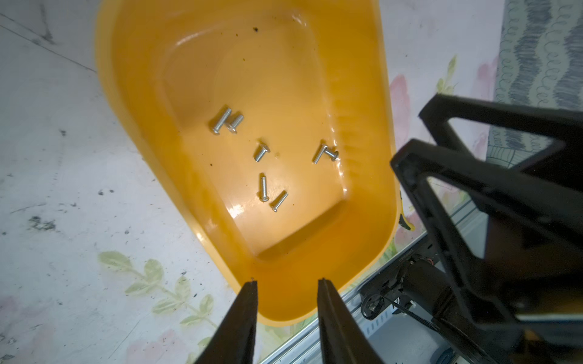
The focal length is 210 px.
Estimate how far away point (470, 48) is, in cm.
28.9
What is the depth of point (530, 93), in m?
0.362
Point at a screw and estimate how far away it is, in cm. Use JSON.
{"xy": [227, 111], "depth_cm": 16.8}
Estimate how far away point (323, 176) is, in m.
0.232
